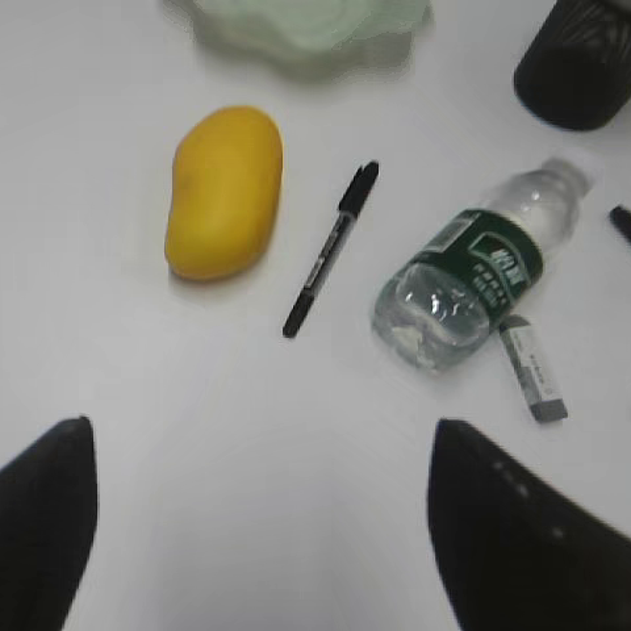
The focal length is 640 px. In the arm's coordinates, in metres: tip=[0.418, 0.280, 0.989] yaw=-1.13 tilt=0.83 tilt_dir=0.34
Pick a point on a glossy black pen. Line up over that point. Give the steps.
Glossy black pen: pixel (354, 200)
Spot straight below the gripper: (203, 554)
Gap right in the picture ≈ 0.087 m
Gap up in the picture ≈ 0.207 m
Picture right, in the arm's axes = (cos(yaw), sin(yaw)) = (cos(-1.13), sin(-1.13)) = (0.427, -0.904)
Picture up, in the arm's axes = (-sin(yaw), cos(yaw)) = (0.904, 0.427)
Move = gap right × picture right + gap up × picture up = 0.087 × (0.427, -0.904) + 0.207 × (0.904, 0.427) = (0.224, 0.010) m
Target = tip + move = (0.418, 0.280) + (0.224, 0.010) = (0.642, 0.290) m
Length of the move = √(0.224² + 0.010²) = 0.224 m
Already lined up (within 0.02 m)? 0.224 ≥ 0.02, so no
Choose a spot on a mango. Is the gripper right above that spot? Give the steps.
Mango: pixel (228, 161)
Spot straight below the gripper: (203, 554)
Gap right in the picture ≈ 0.004 m
Gap up in the picture ≈ 0.200 m
Picture right, in the arm's axes = (cos(yaw), sin(yaw)) = (cos(-1.13), sin(-1.13)) = (0.427, -0.904)
Picture up, in the arm's axes = (-sin(yaw), cos(yaw)) = (0.904, 0.427)
Move = gap right × picture right + gap up × picture up = 0.004 × (0.427, -0.904) + 0.200 × (0.904, 0.427) = (0.183, 0.082) m
Target = tip + move = (0.418, 0.280) + (0.183, 0.082) = (0.601, 0.362) m
Length of the move = √(0.183² + 0.082²) = 0.201 m
Lined up (within 0.02 m)? 0.201 ≥ 0.02, so no
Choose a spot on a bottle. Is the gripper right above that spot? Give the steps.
Bottle: pixel (444, 303)
Spot straight below the gripper: (203, 554)
Gap right in the picture ≈ 0.118 m
Gap up in the picture ≈ 0.118 m
Picture right, in the arm's axes = (cos(yaw), sin(yaw)) = (cos(-1.13), sin(-1.13)) = (0.427, -0.904)
Picture up, in the arm's axes = (-sin(yaw), cos(yaw)) = (0.904, 0.427)
Move = gap right × picture right + gap up × picture up = 0.118 × (0.427, -0.904) + 0.118 × (0.904, 0.427) = (0.157, -0.056) m
Target = tip + move = (0.418, 0.280) + (0.157, -0.056) = (0.575, 0.224) m
Length of the move = √(0.157² + (-0.056)²) = 0.167 m
Lined up (within 0.02 m)? 0.167 ≥ 0.02, so no
